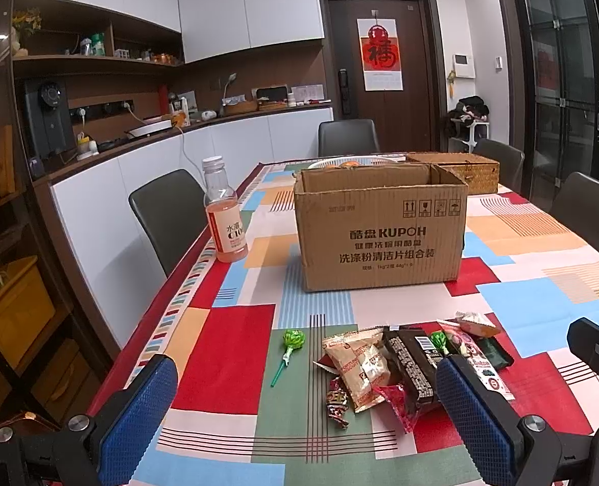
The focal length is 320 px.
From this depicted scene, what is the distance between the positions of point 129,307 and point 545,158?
2455 mm

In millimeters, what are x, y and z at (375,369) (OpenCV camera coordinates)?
(72, 120, 276)

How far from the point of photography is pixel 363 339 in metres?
0.299

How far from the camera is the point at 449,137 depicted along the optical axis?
2327 millimetres

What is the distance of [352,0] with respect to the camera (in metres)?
2.044

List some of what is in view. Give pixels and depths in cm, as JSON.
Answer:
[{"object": "green lollipop", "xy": [289, 343], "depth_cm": 34.6}, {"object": "tan bag", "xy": [358, 367], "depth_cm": 27.8}, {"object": "table", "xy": [218, 477], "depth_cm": 21.0}, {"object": "open cardboard box", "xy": [382, 232], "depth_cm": 40.0}]

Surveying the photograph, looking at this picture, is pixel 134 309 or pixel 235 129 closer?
pixel 134 309

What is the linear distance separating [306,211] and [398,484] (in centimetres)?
32.0

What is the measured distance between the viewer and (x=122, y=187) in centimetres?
111.1

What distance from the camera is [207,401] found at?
0.957 feet

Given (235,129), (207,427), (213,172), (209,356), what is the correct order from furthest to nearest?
(235,129)
(213,172)
(209,356)
(207,427)

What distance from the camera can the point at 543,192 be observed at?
1624 mm

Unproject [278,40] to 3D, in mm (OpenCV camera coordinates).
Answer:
(-153, -1410, 1842)

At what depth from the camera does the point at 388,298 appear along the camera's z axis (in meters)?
0.417

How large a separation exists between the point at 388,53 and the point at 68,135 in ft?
7.867

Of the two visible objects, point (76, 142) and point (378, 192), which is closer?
point (378, 192)

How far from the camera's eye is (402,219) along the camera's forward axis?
0.389 metres

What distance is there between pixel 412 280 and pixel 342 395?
224 mm
